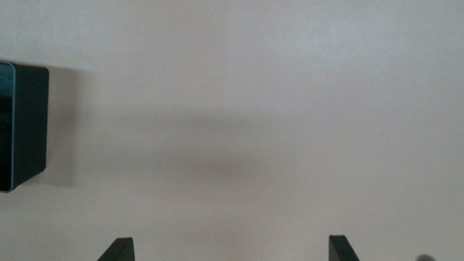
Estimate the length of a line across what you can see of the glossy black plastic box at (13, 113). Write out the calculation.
Actual span ≈ 22.8 cm
Edges: (13, 63), (13, 188)
Apparent span = 188 - 63 = 125 px
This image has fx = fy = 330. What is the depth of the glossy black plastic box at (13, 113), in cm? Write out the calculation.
Depth = focal length · actual span / apparent span = 330 · 22.8 / 125 = 60.2 cm
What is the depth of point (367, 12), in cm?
60.8
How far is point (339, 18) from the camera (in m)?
0.613
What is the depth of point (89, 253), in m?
0.734
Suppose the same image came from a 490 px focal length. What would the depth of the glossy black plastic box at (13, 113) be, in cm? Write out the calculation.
Depth = focal length · actual span / apparent span = 490 · 22.8 / 125 = 89.4 cm
